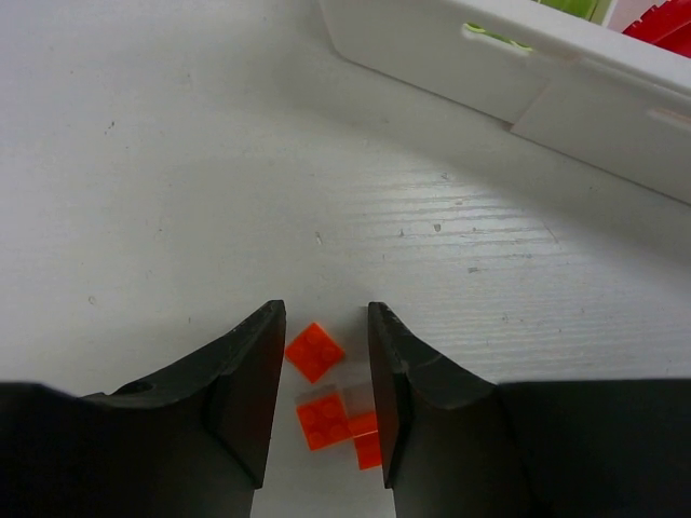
Looking at the picture, what's the actual width of the orange square lego seen at x=313, y=351? Tell me briefly.
Around 16mm across.
How far back from the lens is the orange square lego seen at x=313, y=351? Tell me briefly.
Close to 152mm.
